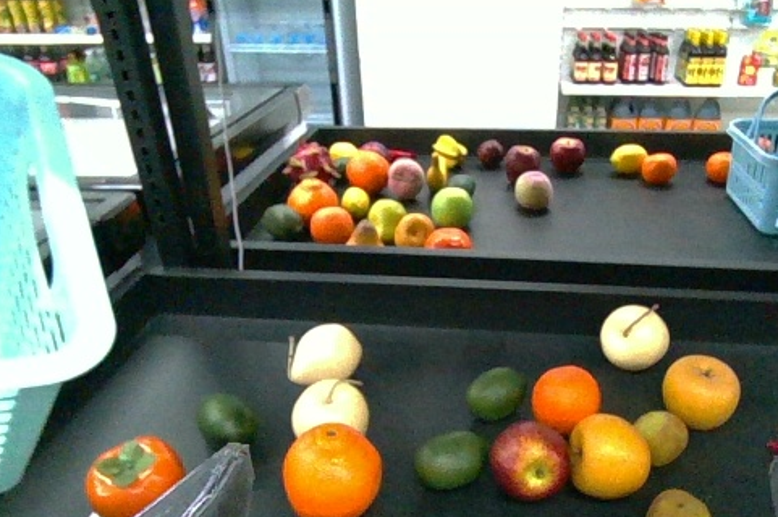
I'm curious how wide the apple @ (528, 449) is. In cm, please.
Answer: 7.9
